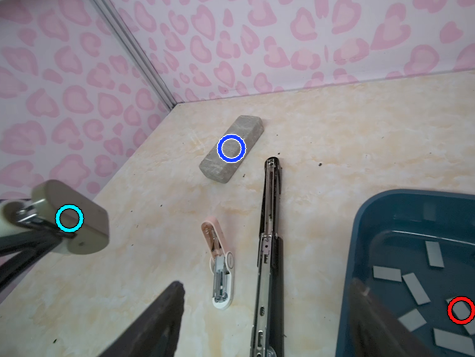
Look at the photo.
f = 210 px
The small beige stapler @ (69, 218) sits 13.8 centimeters from the gripper's fingertips.
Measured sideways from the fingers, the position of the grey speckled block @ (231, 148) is 6.0 centimeters left.
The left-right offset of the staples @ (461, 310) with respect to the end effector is 18.9 centimeters right.
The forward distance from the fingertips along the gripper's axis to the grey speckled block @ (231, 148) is 34.2 centimeters.
